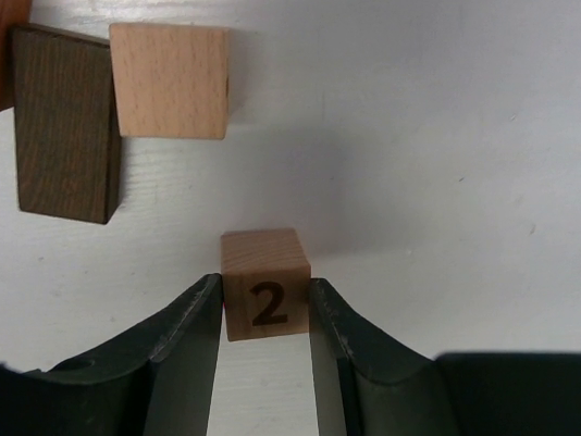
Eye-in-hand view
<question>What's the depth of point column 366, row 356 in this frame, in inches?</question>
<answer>3.1</answer>
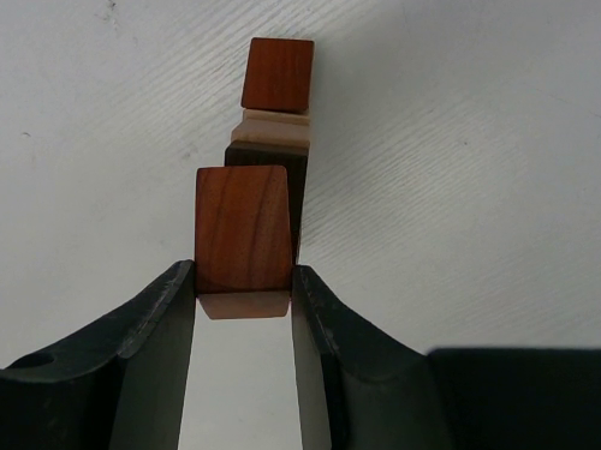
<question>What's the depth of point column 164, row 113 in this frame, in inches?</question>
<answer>10.4</answer>
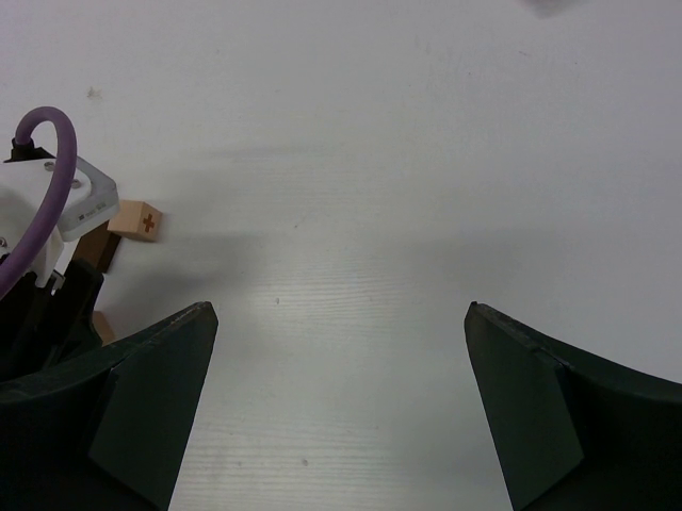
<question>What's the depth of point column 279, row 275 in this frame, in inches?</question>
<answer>14.5</answer>
